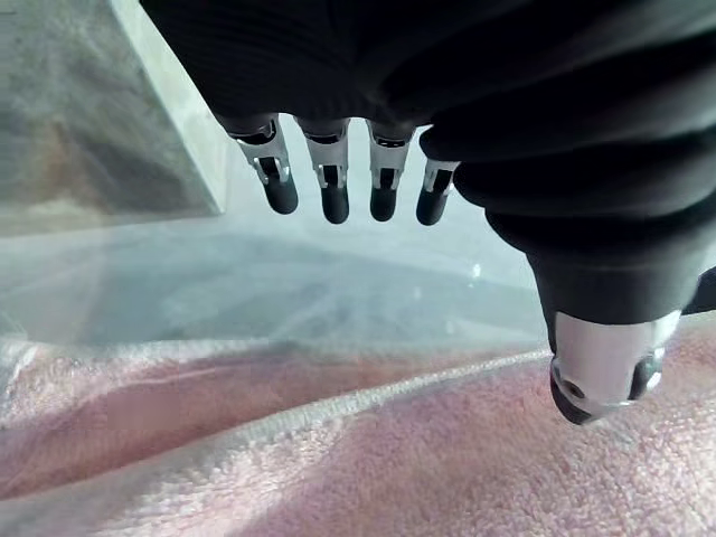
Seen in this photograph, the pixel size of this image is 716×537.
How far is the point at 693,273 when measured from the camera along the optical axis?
0.188 ft

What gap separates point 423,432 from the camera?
12.1cm

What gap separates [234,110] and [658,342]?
0.106 metres

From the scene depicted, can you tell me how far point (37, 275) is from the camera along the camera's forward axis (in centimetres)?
14.8

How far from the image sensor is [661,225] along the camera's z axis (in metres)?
0.052

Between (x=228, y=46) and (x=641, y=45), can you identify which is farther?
(x=228, y=46)

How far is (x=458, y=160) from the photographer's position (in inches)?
2.59

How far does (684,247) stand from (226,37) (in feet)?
0.285

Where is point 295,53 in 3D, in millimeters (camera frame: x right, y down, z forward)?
(-14, -43, 64)

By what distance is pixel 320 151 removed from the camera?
12.9cm

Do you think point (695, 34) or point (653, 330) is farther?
point (653, 330)

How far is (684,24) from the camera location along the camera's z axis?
1.50 inches

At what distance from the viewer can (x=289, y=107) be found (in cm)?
8.1

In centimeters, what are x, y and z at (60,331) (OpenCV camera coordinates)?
(-12.5, 2.1, 13.5)

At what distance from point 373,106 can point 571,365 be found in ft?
0.247

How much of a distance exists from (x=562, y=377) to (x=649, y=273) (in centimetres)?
3.9

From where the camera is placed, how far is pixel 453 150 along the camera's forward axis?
63 millimetres

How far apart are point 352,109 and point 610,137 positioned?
0.053m

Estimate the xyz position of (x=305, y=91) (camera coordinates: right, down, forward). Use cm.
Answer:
(-1.4, -4.2, 7.4)

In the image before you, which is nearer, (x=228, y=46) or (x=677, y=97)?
(x=677, y=97)
